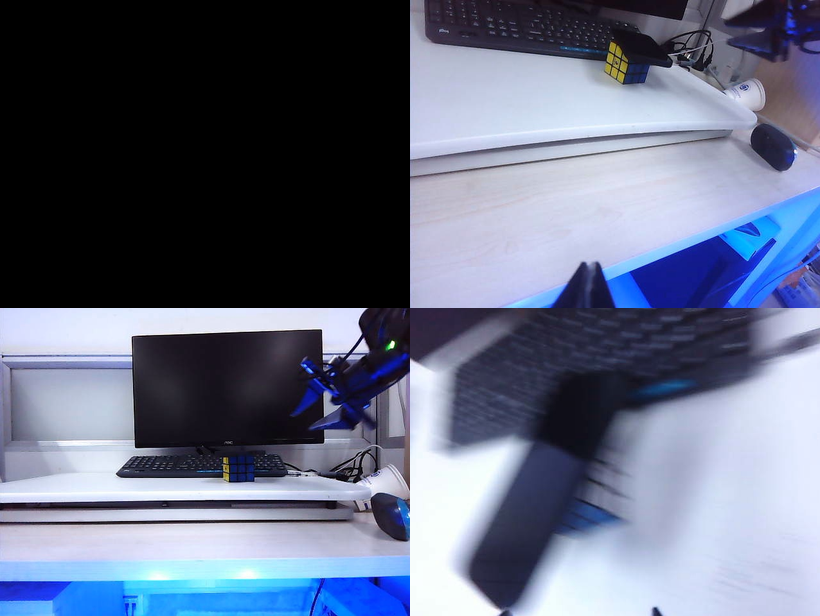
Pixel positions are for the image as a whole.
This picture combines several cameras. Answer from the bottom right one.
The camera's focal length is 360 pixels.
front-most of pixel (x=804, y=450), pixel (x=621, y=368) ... pixel (x=804, y=450)
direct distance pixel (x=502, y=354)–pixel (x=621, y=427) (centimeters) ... 20.2
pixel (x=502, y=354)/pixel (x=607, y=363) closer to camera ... pixel (x=607, y=363)
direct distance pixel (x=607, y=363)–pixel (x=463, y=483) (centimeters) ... 26.8
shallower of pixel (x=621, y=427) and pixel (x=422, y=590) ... pixel (x=621, y=427)
